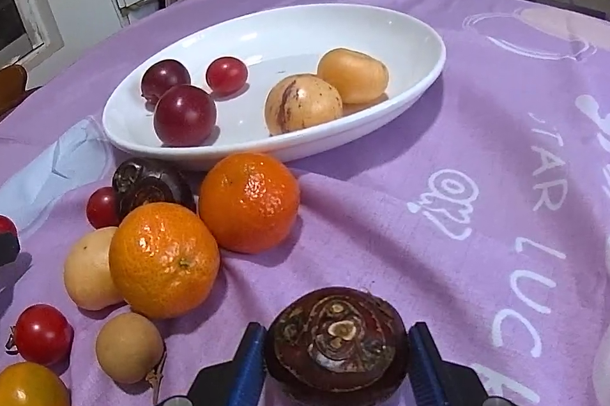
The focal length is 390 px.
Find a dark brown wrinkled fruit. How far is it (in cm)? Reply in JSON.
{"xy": [336, 350], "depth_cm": 10.4}
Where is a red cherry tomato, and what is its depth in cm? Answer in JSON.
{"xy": [226, 73], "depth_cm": 26.9}
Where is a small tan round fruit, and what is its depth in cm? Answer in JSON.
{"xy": [130, 345], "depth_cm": 13.3}
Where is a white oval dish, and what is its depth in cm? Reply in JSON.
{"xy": [283, 42], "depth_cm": 34.2}
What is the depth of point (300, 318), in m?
0.11
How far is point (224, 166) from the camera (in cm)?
16.8
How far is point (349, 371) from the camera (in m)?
0.10
